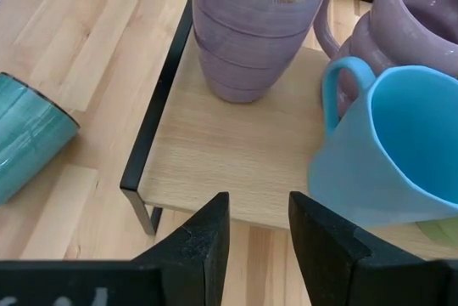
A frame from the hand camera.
Q1. With view-space z negative in front of the camera, would the handle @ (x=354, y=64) or the ribbed teal mug @ (x=20, y=127) have a z of smaller magnitude? Answer the handle or the ribbed teal mug @ (x=20, y=127).
A1. The handle.

Q2. Seen from the camera, in which direction would pushing the ribbed teal mug @ (x=20, y=127) sideways never bring it nearer to the handle: right or left?
A2. Left.

Q3. If you subtract the horizontal image position of the ribbed teal mug @ (x=20, y=127) from that of the handle, measured from the left edge, is the result positive?
A3. Yes.

